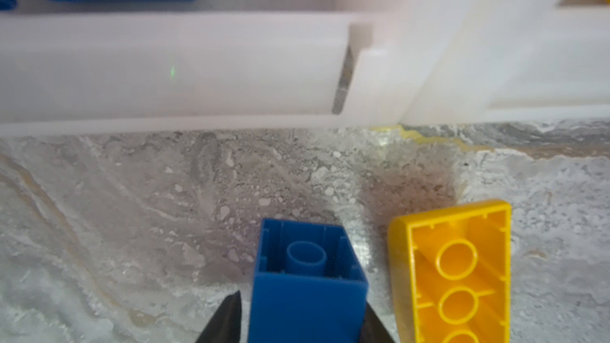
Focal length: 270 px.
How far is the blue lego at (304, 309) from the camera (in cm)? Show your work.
Real size: about 3.1 cm
Opposite edges: (251, 304), (363, 316)
Size in the image = sqrt((363 - 251)^2 + (316 - 304)^2) = 113 px
Distance from the camera = focal length * real size / size in the image = 270 * 3.1 / 113 = 7.4 cm
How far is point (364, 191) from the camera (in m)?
0.10
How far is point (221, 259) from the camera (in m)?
0.10
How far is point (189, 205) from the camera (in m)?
0.10
